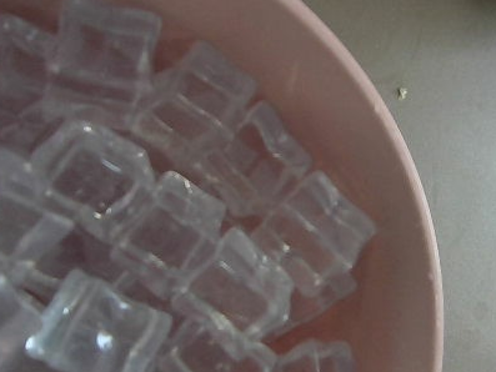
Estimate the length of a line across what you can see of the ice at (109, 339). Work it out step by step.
Physical size ~ 3.0 cm
Opposite edges: (47, 308), (152, 362)
Size in the image = sqrt((152 - 47)**2 + (362 - 308)**2) = 118 px
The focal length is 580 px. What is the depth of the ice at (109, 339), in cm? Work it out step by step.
Depth = focal length * physical size / size in the image = 580 * 3.0 / 118 = 14.7 cm
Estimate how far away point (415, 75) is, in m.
0.273
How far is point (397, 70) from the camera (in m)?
0.267
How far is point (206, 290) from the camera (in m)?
0.154
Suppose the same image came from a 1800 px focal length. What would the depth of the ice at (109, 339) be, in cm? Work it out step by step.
Depth = focal length * physical size / size in the image = 1800 * 3.0 / 118 = 45.8 cm
